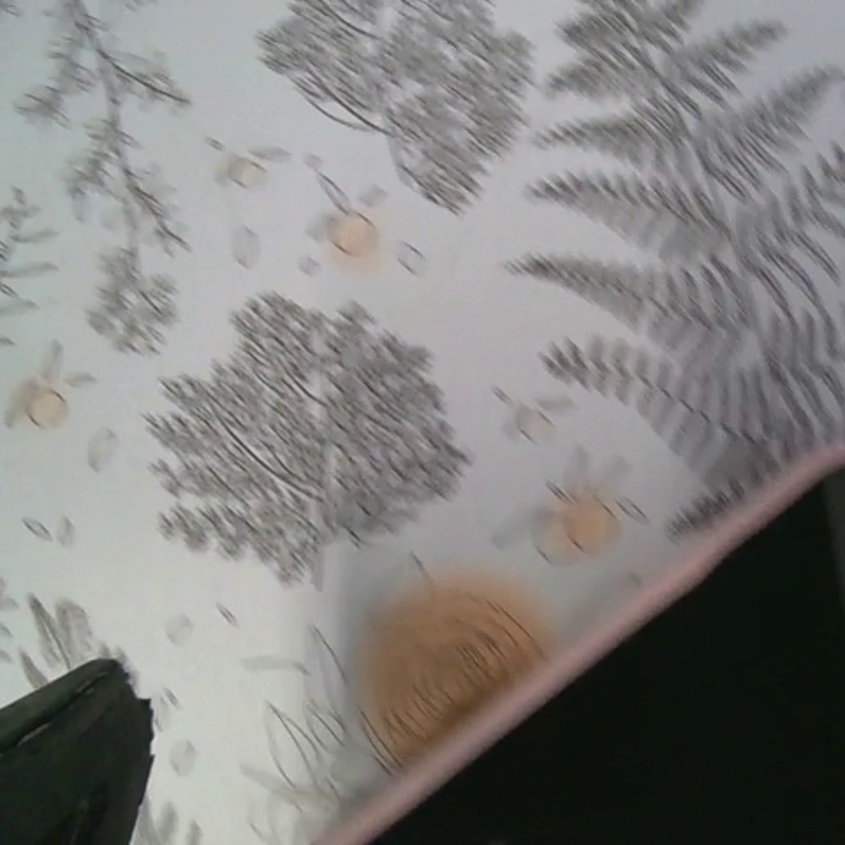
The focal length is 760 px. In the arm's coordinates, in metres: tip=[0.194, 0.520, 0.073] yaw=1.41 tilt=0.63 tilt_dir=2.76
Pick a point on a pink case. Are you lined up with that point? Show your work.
Pink case: at (745, 705)
Where the gripper would land if it went straight down: (465, 643)
Gap right in the picture ≈ 0.056 m
Gap up in the picture ≈ -0.012 m
Picture right, in the arm's axes = (cos(yaw), sin(yaw)) = (cos(1.41), sin(1.41)) = (0.160, 0.987)
Picture up, in the arm's axes = (-sin(yaw), cos(yaw)) = (-0.987, 0.160)
Move = gap right × picture right + gap up × picture up = 0.056 × (0.160, 0.987) + (-0.012) × (-0.987, 0.160) = (0.021, 0.053) m
Target = tip + move = (0.194, 0.520) + (0.021, 0.053) = (0.215, 0.573) m
Length of the move = √(0.021² + 0.053²) = 0.057 m
Lined up (within 0.02 m)? 0.057 ≥ 0.02, so no
